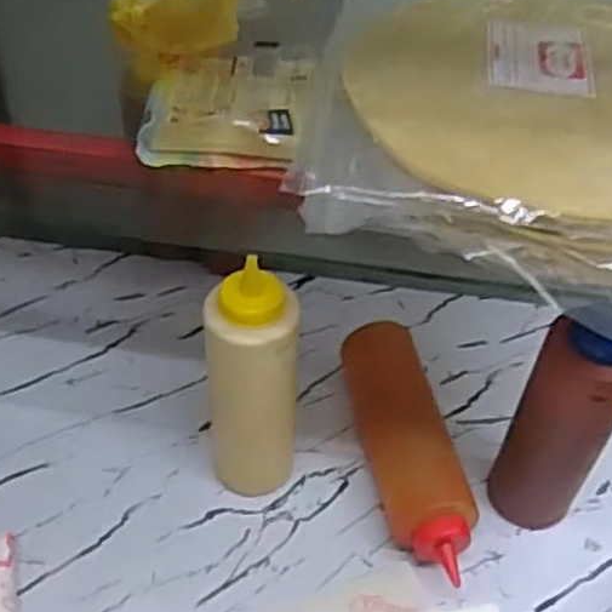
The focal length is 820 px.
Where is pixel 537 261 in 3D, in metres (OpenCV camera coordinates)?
(0.105, -0.020, 0.378)

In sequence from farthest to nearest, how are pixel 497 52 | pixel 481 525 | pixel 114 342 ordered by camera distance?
pixel 114 342, pixel 481 525, pixel 497 52

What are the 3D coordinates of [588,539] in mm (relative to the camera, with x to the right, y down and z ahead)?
(200, 166, 581)

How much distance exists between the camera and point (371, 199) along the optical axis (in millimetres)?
374

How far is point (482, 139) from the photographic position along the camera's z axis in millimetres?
396

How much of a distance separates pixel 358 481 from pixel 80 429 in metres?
0.220

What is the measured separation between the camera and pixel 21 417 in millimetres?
634

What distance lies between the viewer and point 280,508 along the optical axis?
58.8 centimetres

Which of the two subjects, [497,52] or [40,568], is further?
[40,568]

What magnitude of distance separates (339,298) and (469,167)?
0.364 m

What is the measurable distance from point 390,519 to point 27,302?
1.231 feet

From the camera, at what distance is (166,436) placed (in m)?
0.632

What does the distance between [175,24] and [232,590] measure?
1.200 ft

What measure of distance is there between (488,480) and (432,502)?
5.6 centimetres

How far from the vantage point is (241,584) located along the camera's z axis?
1.787ft

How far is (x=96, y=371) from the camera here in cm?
67.3

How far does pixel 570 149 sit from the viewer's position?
0.391 m

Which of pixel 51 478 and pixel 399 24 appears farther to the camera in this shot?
pixel 51 478

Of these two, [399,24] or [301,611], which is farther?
[301,611]

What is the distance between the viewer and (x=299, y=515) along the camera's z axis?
585 mm

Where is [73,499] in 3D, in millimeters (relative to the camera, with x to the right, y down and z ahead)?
(-171, 142, 587)

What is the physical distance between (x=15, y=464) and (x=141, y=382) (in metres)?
0.120

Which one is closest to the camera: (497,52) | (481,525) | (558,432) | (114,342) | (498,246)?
(498,246)
